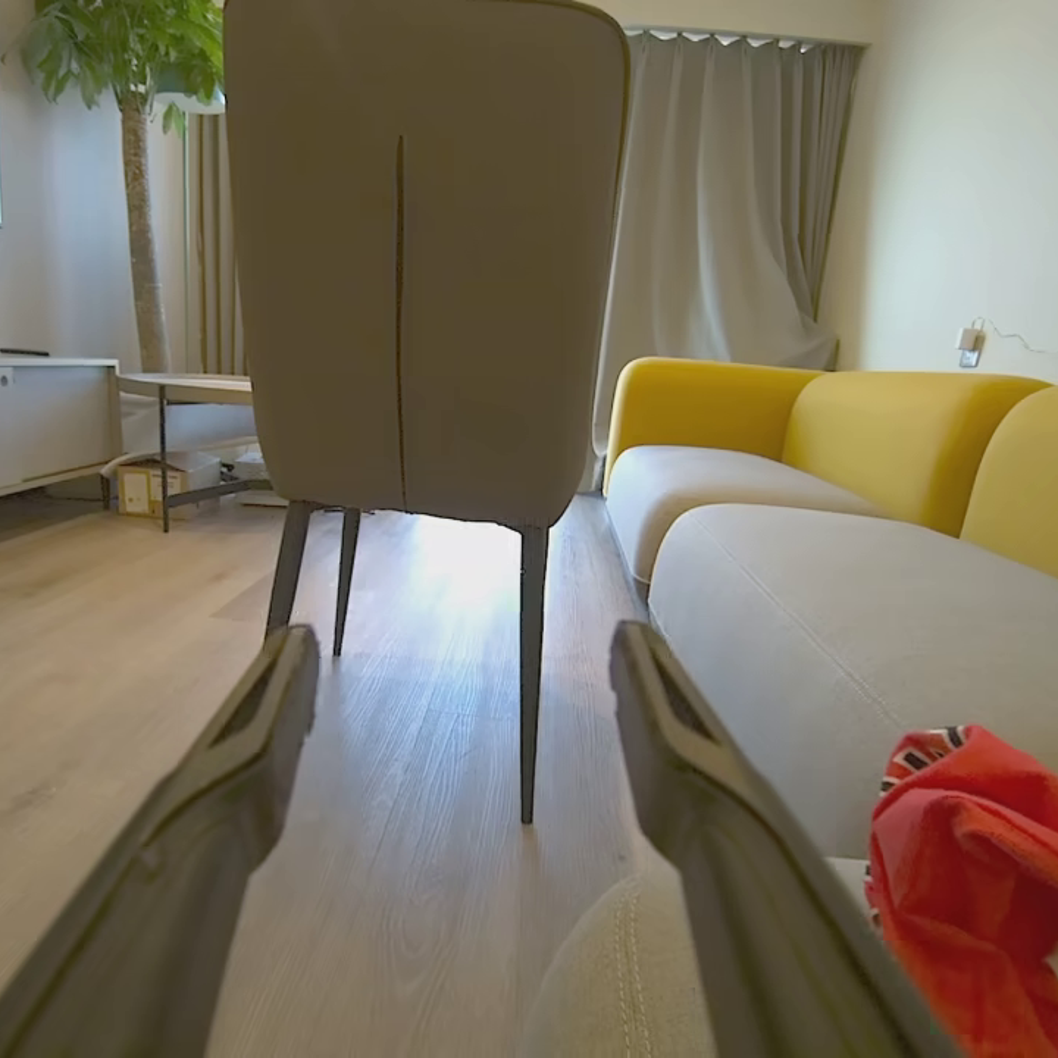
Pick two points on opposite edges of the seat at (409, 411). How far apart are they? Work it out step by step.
Physical size ≈ 38.1 cm
Edge pixels: (256, 411), (589, 411)
Apparent size = 589 − 256 = 333 px
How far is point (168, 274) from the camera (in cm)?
304.5
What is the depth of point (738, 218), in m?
3.053
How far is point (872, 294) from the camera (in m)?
2.707
